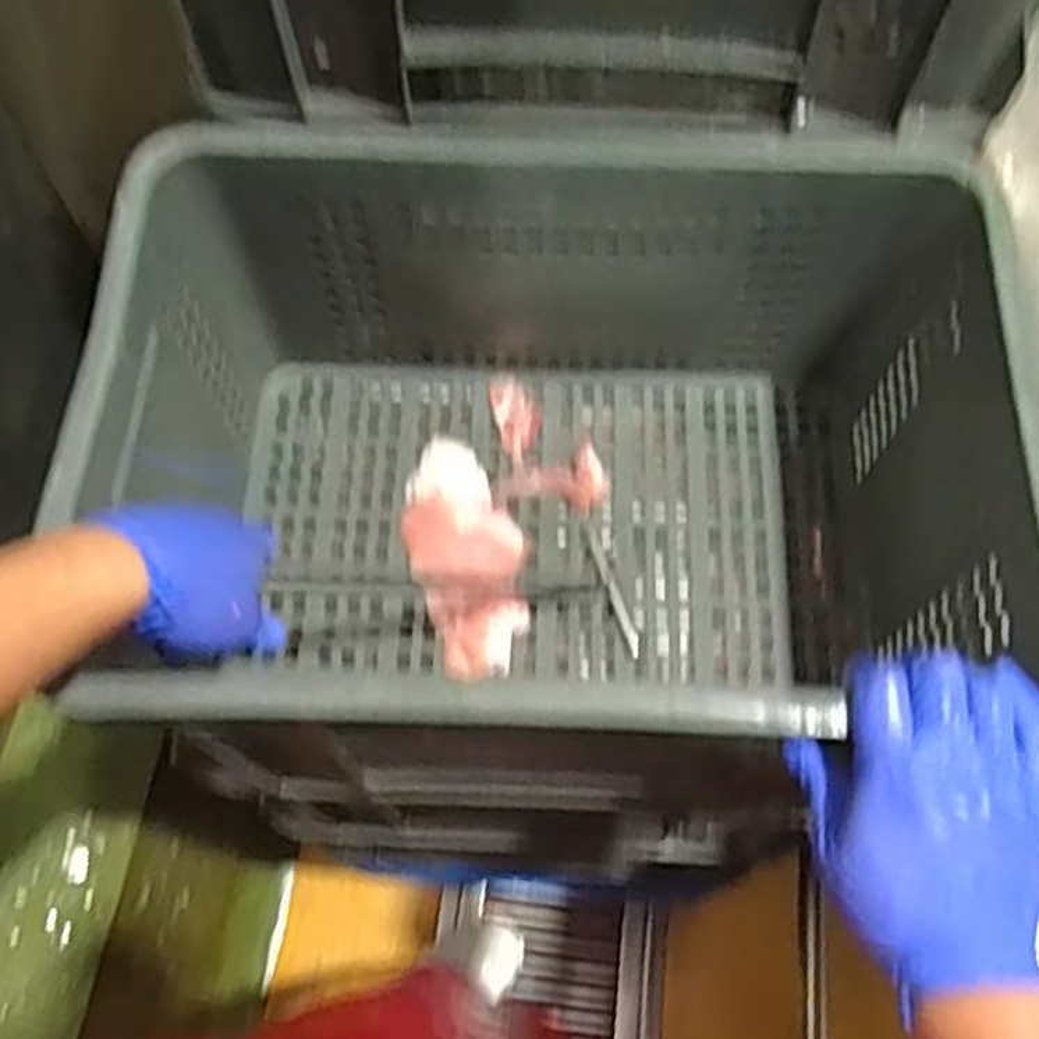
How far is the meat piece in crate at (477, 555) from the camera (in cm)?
74.0
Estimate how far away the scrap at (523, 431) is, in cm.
78.6
